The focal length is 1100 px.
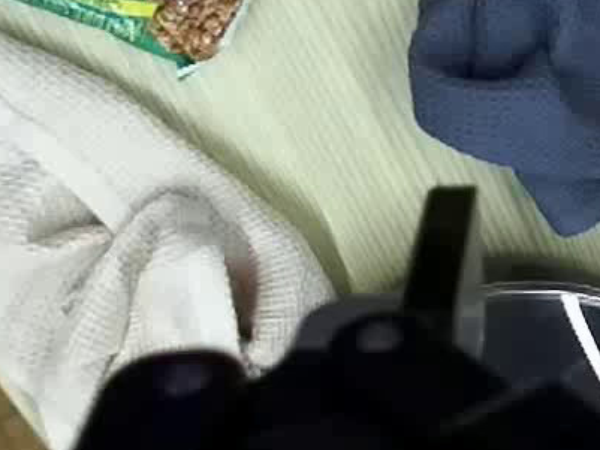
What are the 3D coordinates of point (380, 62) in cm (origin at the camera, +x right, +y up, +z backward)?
(4.2, 8.6, -58.1)

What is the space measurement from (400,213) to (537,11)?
0.150 m

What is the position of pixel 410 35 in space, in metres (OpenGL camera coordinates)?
(0.057, 0.099, -0.573)

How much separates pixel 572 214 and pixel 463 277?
450 millimetres

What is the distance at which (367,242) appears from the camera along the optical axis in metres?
0.624

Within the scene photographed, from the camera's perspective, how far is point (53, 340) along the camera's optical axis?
0.604m

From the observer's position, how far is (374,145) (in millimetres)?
600

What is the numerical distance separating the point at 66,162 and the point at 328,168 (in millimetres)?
129

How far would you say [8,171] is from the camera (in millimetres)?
600

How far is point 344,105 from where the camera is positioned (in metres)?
0.591

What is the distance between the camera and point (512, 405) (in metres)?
0.098

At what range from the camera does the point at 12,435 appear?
157.8 cm

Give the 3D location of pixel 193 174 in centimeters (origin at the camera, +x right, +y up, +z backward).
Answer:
(-5.1, 2.7, -58.7)

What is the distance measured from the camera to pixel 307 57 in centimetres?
58.1

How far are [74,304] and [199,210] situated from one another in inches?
3.03

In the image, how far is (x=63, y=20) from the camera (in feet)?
1.896
